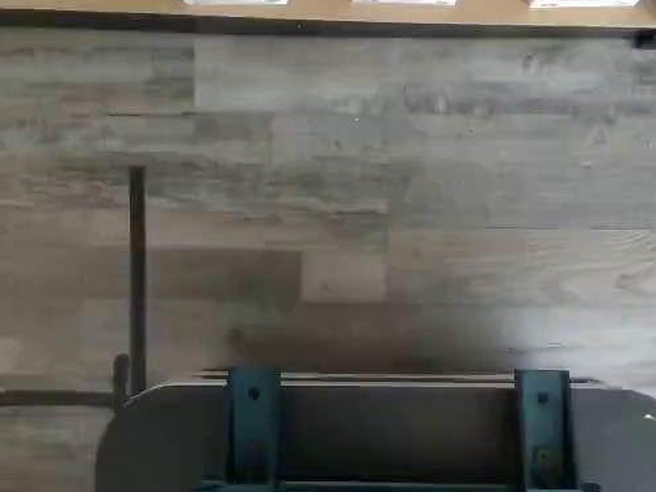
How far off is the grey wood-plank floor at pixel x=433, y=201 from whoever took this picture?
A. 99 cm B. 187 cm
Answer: A. 99 cm
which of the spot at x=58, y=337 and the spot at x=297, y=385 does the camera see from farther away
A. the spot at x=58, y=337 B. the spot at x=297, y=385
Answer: A. the spot at x=58, y=337
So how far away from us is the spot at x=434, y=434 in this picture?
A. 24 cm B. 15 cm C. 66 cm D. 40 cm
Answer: C. 66 cm
